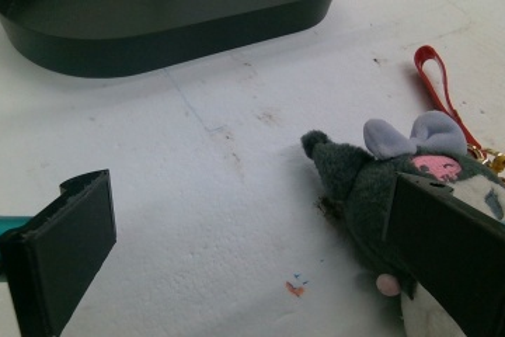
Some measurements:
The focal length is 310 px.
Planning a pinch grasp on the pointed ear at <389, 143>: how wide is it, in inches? Roughly 0.9 in.
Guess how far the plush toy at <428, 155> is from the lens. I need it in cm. It's about 14.0 cm away.
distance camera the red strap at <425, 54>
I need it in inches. Approximately 9.6 in.
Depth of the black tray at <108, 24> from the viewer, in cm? Roughly 24.2 cm.
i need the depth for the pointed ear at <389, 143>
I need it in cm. Somewhere near 14.4 cm.
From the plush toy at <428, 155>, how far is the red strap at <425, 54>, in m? Somewhere around 0.151 m.
